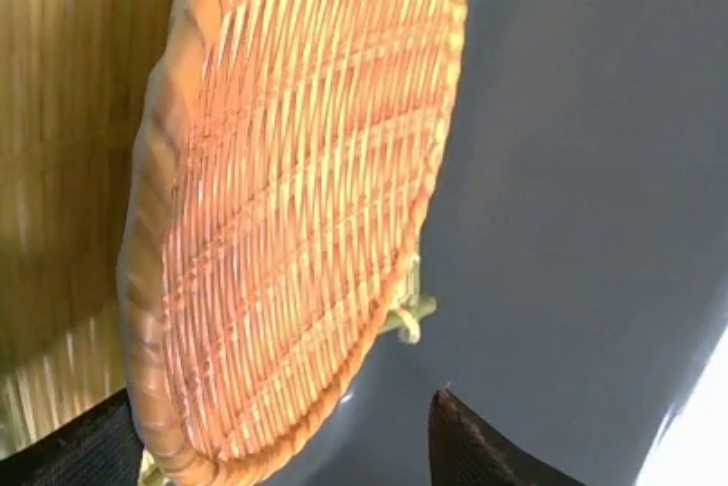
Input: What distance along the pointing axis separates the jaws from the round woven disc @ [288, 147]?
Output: 2.8 inches.
